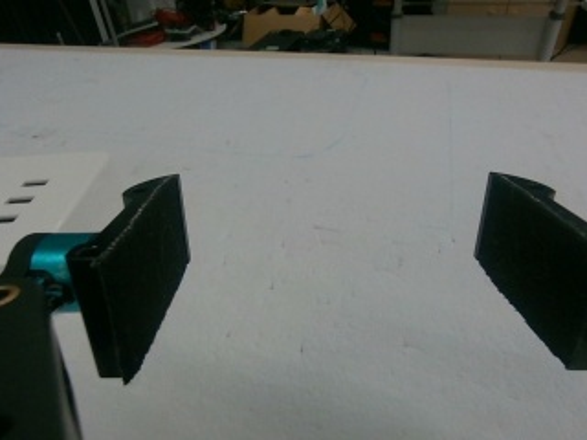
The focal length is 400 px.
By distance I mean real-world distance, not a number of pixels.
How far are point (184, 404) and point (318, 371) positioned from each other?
46 mm

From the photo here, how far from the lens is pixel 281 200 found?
0.219 metres

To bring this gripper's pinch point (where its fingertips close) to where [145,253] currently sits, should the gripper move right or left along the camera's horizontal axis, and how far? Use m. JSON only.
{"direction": "left", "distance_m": 0.043}

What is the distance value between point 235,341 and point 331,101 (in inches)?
9.07

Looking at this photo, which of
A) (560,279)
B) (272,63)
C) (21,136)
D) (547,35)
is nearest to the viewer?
(560,279)

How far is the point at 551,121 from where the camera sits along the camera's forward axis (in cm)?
27.3

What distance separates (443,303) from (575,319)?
0.270ft

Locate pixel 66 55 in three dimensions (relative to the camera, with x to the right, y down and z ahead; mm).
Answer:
(-281, -204, 496)

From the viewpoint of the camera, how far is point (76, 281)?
2.77 inches

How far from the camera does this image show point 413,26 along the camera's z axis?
1655mm

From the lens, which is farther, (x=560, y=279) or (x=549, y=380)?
(x=549, y=380)

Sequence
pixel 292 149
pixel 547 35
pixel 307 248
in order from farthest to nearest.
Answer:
pixel 547 35 > pixel 292 149 > pixel 307 248

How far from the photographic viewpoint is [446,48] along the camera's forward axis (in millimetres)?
1668

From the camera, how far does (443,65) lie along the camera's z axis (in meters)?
0.379

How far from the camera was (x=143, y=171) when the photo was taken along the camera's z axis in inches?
10.01

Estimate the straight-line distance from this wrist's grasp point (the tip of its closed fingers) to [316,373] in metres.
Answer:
0.053

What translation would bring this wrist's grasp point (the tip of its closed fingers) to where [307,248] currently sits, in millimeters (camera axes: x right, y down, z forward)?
(-4, 7, 76)

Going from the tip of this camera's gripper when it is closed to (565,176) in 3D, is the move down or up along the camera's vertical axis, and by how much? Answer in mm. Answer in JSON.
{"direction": "up", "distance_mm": 31}

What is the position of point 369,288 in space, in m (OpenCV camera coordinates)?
(0.032, 0.029, 0.166)

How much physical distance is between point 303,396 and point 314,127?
200 millimetres

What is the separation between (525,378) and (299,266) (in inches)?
3.71

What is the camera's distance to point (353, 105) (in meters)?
0.314

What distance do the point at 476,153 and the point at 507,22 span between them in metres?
1.656

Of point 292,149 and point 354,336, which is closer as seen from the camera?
point 354,336

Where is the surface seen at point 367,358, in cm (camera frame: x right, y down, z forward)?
(2.6, 4.9, 14.1)

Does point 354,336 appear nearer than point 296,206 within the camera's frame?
Yes

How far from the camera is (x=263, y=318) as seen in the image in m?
0.158
